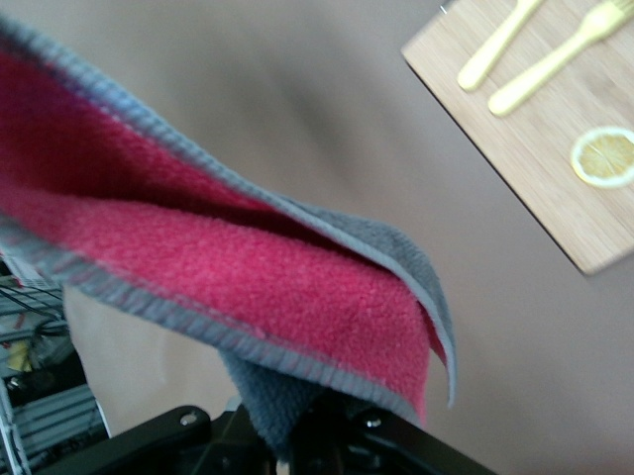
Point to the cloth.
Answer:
column 249, row 257
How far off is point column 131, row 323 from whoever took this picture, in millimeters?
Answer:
736 millimetres
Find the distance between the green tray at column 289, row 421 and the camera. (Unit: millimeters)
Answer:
green tray not found
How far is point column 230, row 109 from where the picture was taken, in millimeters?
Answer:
618 millimetres
